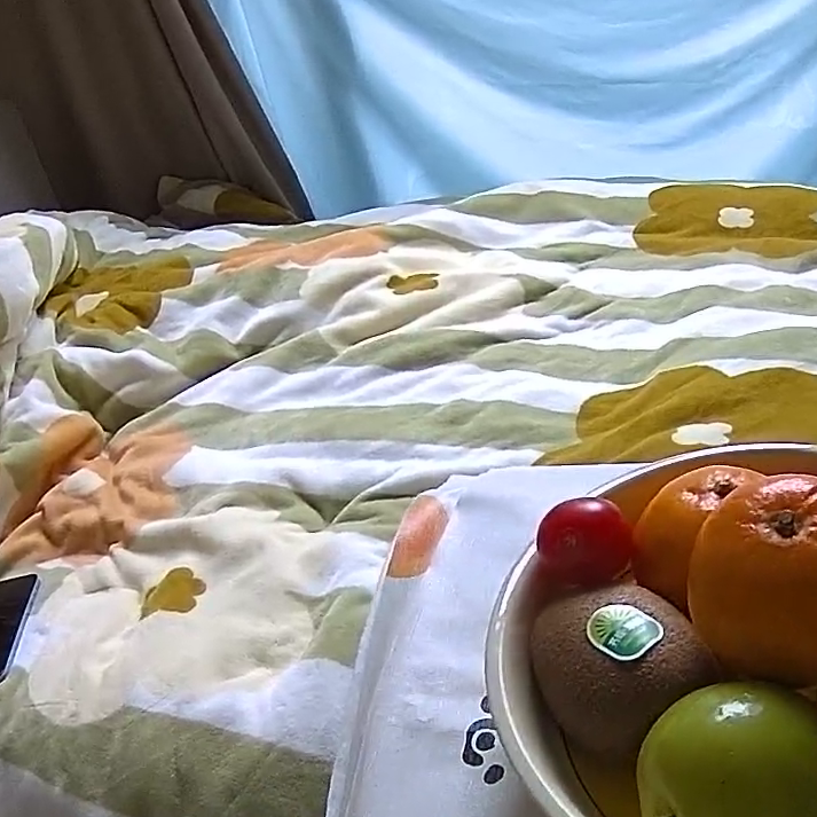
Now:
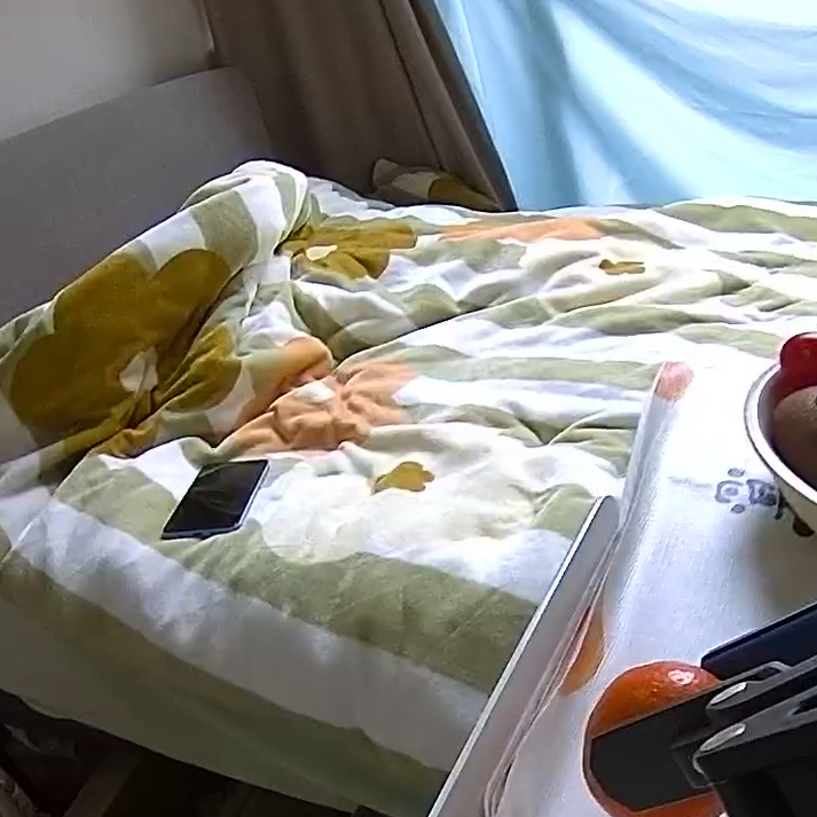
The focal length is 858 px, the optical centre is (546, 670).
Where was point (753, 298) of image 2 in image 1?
[560, 303]
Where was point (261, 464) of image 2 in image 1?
[30, 581]
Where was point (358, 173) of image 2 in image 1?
[141, 194]
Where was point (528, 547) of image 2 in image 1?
[305, 684]
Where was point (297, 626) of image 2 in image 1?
[71, 803]
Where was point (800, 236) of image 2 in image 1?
[612, 220]
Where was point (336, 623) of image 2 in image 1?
[110, 798]
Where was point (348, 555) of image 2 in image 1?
[114, 711]
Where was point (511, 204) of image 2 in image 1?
[304, 209]
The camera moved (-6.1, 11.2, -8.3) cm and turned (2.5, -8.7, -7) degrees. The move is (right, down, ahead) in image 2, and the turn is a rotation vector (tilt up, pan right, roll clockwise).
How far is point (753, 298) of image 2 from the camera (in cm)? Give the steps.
Match in image 1: (560, 303)
Lens distortion: too large to triangulate
Depth ≈ 100.1 cm
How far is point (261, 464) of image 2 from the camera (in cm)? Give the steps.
Match in image 1: (30, 581)
Lens distortion: too large to triangulate
Depth ≈ 82.6 cm
